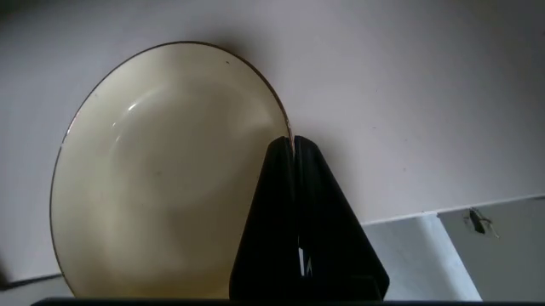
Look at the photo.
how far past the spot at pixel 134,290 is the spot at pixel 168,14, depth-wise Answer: 10.4 cm.
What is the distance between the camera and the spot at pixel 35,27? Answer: 29.5 cm.
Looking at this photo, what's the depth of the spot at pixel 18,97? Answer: 28.5 cm.
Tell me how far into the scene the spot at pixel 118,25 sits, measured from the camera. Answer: 27.1 cm.
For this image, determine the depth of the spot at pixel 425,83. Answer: 19.0 cm.
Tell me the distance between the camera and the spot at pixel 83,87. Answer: 26.3 cm.
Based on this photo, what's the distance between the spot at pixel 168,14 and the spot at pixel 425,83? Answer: 22.4 cm.
